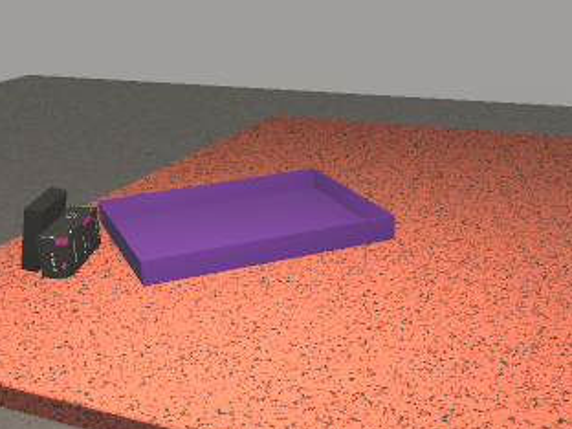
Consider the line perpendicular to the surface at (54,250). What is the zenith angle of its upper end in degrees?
90
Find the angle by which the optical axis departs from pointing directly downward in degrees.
71
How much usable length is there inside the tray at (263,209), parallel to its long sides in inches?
13.8
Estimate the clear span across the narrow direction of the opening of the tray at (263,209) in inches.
10.3
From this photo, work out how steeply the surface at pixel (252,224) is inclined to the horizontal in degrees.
0
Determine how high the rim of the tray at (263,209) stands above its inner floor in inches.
1.3
